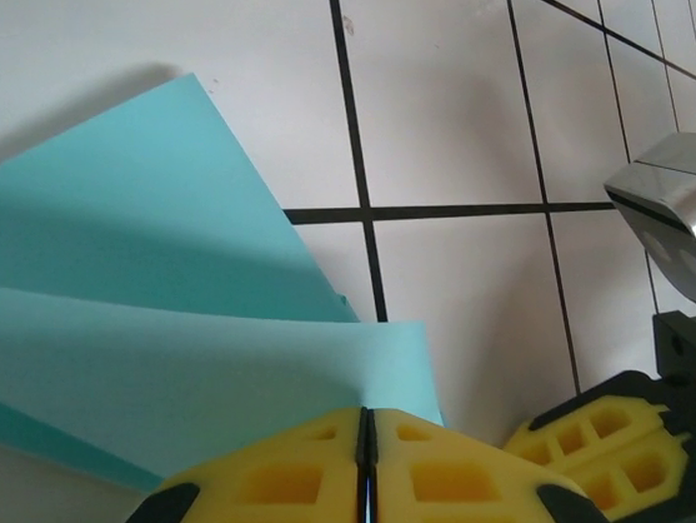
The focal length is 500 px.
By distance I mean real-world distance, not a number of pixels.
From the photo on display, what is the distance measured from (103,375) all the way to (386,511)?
0.168ft

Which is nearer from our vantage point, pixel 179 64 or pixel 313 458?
pixel 313 458

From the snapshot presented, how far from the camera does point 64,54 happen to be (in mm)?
93

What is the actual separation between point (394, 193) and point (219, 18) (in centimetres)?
6.5

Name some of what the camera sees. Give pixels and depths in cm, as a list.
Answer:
- paper (151, 273): 9.6 cm

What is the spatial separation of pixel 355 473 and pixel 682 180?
9.1 cm

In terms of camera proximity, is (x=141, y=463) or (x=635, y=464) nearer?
(x=141, y=463)

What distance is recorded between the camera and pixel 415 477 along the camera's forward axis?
7.0cm

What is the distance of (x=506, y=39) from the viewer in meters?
0.20

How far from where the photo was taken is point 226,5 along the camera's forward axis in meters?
0.12

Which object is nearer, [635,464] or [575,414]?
[635,464]

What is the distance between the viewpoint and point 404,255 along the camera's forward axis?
14.4 centimetres

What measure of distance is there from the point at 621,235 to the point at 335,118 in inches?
7.15

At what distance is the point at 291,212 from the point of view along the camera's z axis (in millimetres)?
121

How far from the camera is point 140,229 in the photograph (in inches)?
3.78

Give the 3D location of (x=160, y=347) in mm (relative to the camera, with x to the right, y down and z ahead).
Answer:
(-33, 15, 87)

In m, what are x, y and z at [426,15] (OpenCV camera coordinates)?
(0.027, -0.084, 0.166)

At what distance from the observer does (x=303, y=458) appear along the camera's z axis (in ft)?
0.24
